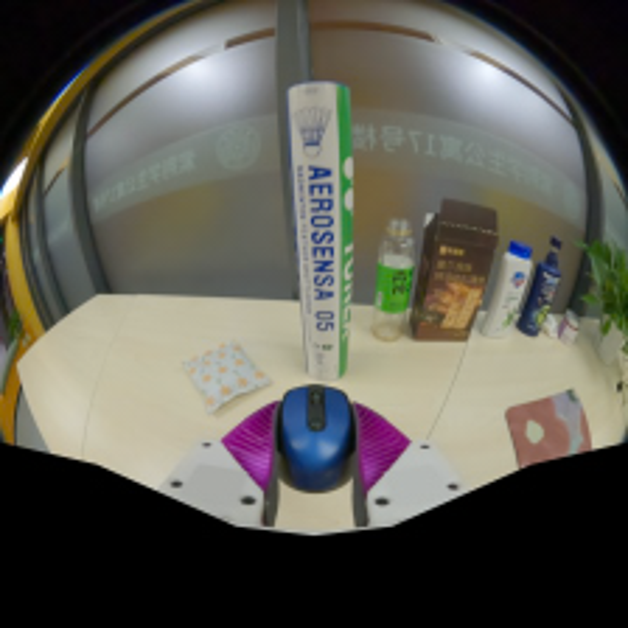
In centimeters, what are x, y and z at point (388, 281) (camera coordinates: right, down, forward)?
(11.5, -4.9, 37.0)

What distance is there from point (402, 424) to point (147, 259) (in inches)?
34.89

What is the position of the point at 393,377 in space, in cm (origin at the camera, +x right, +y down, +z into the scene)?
(12.5, 10.0, 36.2)

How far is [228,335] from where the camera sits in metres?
0.468

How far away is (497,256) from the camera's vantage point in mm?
500

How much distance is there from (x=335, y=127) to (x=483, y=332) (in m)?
0.464

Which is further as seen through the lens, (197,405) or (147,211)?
(147,211)

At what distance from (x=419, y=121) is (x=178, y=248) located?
743 mm

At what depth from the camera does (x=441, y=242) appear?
0.319 metres

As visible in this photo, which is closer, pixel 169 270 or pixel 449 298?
pixel 449 298

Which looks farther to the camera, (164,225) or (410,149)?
(164,225)

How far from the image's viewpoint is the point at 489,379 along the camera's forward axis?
1.073ft

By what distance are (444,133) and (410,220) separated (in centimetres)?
24.0

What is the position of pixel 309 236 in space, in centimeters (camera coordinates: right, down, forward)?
(-0.5, -7.9, 24.6)

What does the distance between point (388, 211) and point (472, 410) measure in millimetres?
443

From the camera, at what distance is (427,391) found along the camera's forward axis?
33.1cm

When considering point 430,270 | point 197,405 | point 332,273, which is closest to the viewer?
point 332,273

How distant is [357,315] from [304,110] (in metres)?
0.399

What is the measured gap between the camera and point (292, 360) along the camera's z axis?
1.331ft

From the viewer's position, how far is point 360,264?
0.602 meters

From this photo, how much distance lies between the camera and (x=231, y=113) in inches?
16.18

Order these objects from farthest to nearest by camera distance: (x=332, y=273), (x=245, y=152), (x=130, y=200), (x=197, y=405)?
(x=130, y=200) → (x=245, y=152) → (x=197, y=405) → (x=332, y=273)

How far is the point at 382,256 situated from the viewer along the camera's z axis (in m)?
0.360
